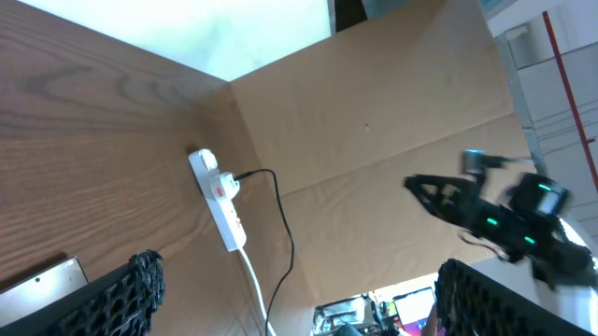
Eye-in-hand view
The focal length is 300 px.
Operator: Please state the horizontal and vertical adjustment that aligns the gripper's axis with the phone @ (57, 281). Answer in inches. Just the number. Count right and up as positive.
Robot: -8.4, -5.3
Operator: Is the gripper going to be short of the phone @ (57, 281) even after moving 10 inches in the direction it points?
Robot: nope
